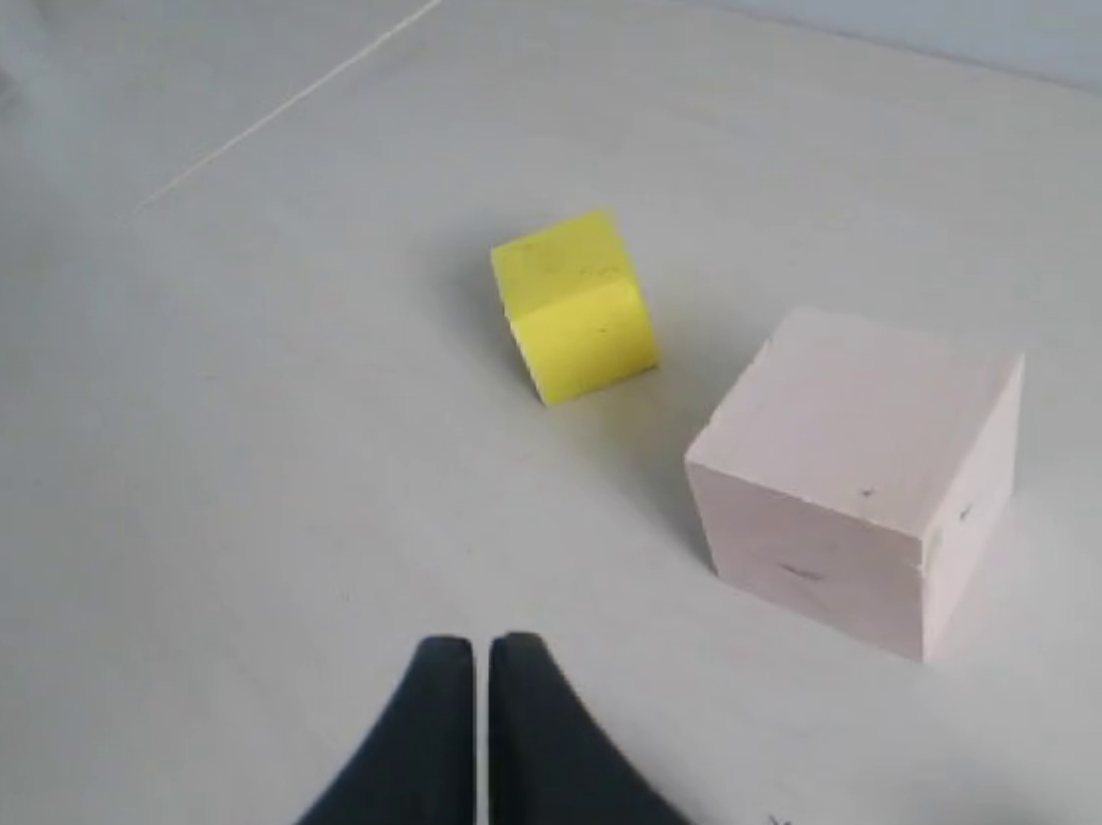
Input: Could you tell me whether the small cube at (853, 463) would fit into a gap 4 cm wide?
Output: No
Input: is the yellow cube at (576, 311) over 2.4 cm wide
Output: Yes
Input: Distance of the small cube at (853, 463) from the lens? Measure in cm. A rough figure will do.
Output: 31 cm
